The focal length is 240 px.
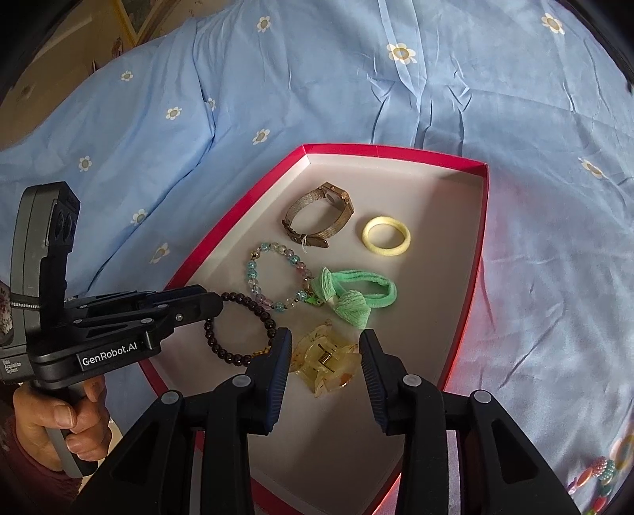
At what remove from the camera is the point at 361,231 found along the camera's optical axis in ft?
0.612

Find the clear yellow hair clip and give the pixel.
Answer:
(324, 361)

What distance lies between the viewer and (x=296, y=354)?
0.131 metres

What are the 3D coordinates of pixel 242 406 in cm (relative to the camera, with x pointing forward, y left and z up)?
(6.9, 2.6, -4.4)

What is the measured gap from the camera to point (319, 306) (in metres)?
0.160

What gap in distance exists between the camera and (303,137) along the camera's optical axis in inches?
15.00

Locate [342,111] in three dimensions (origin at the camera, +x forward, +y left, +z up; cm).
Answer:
(34.7, -3.4, 27.0)

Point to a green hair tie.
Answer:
[353, 297]

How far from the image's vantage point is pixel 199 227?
1.063 ft

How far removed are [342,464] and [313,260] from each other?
0.464ft

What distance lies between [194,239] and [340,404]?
295 mm

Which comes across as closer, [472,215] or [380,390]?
[380,390]

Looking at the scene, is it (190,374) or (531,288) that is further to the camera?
(190,374)

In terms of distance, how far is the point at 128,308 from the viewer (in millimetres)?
147

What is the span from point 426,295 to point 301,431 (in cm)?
10.9

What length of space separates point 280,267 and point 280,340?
9.4cm

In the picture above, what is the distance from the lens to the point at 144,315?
0.110 metres

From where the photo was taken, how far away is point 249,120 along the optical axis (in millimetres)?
481

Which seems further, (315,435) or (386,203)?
(386,203)
